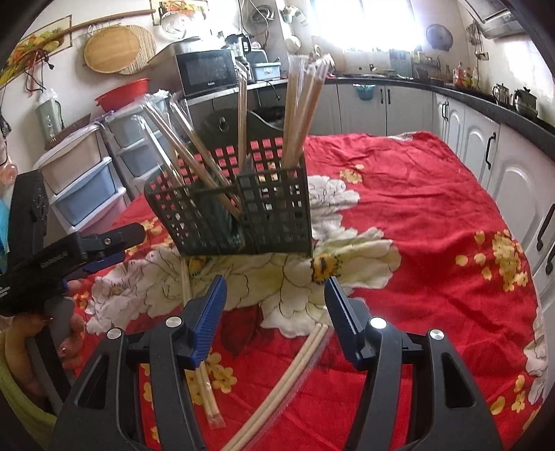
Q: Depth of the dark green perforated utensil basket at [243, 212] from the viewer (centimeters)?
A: Approx. 21.0 centimetres.
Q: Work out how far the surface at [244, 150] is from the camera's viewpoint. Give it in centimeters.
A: Approx. 21.4 centimetres.
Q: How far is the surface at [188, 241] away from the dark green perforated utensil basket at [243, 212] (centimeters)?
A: Approx. 8.9 centimetres.
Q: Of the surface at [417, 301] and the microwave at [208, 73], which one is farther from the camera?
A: The microwave at [208, 73].
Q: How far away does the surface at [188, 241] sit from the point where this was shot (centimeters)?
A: Approx. 24.7 centimetres.
